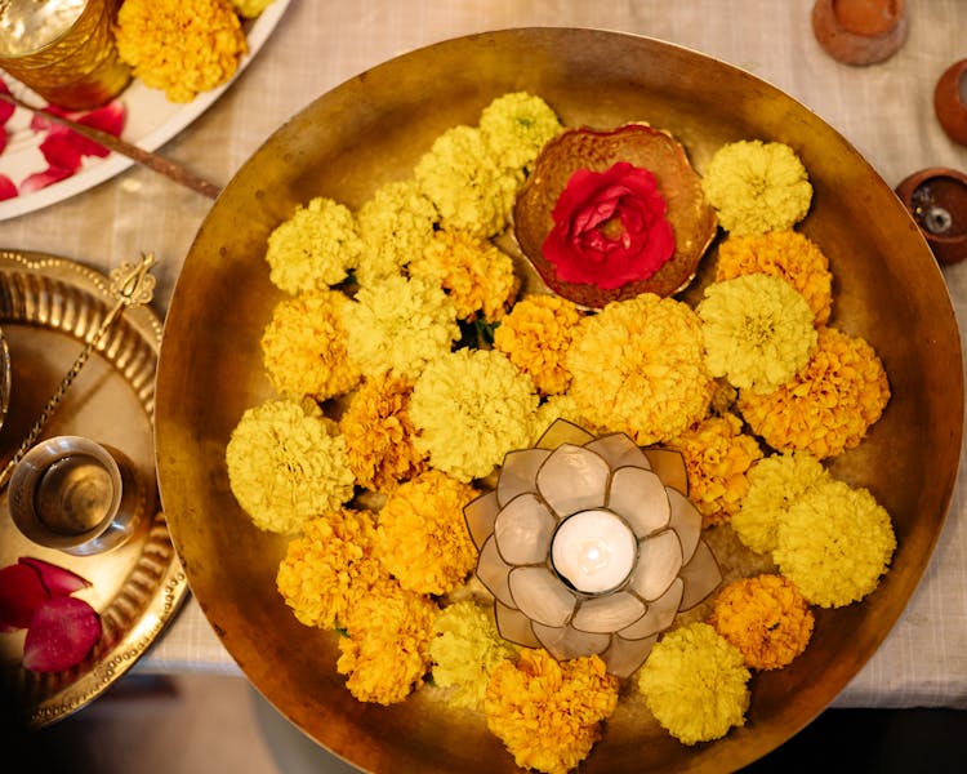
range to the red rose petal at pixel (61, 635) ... 62.7cm.
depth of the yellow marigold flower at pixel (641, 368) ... 58.1cm.
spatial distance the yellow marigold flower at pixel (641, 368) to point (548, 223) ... 9.9cm.
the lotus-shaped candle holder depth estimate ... 56.1cm.
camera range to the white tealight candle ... 55.9cm.
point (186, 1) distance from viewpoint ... 63.7cm.
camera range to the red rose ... 62.9cm.
